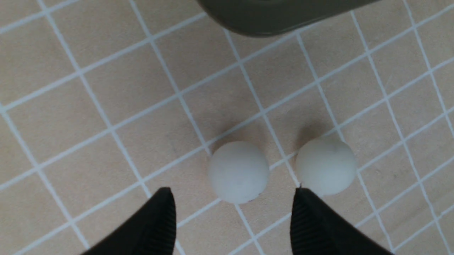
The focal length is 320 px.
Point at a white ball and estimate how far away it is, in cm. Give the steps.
Location: (238, 168)
Opposite edges: (228, 143), (249, 200)
Size in the image = sqrt((249 - 228)**2 + (200 - 143)**2) = 61 px
Real size ~ 3.7 cm
Distance from the camera = focal length * real size / size in the image = 320 * 3.7 / 61 = 19.4 cm
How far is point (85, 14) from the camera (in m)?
0.196
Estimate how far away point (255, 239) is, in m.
0.230
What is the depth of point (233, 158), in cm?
18.9
